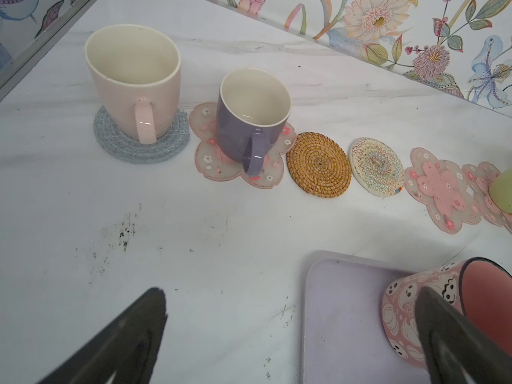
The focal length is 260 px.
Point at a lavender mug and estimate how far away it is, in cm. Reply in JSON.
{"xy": [246, 94], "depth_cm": 34.6}
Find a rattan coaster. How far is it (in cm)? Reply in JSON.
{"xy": [318, 165], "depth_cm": 39.1}
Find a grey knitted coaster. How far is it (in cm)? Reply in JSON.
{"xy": [116, 142], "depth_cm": 30.5}
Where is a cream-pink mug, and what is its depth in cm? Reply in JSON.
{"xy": [132, 56], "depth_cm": 28.1}
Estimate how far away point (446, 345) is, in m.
0.08
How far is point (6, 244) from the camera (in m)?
0.23
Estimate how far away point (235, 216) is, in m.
0.31
